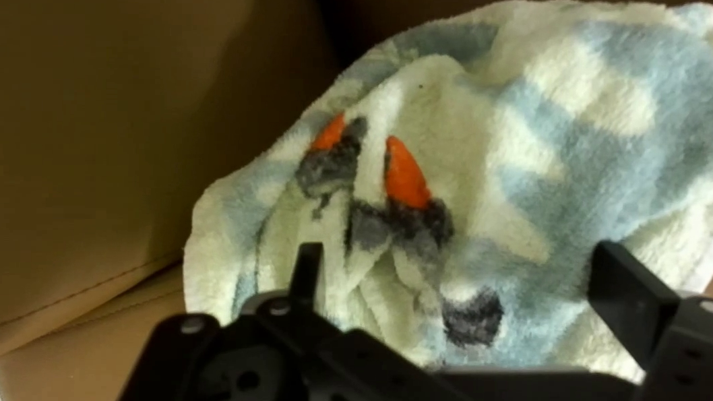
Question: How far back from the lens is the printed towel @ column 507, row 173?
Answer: approximately 15.4 cm

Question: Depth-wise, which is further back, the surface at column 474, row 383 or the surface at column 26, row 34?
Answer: the surface at column 26, row 34

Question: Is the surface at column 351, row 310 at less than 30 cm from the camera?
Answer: yes

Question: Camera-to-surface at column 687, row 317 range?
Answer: approximately 11.0 cm

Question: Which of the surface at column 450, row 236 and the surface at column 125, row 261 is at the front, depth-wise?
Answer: the surface at column 450, row 236

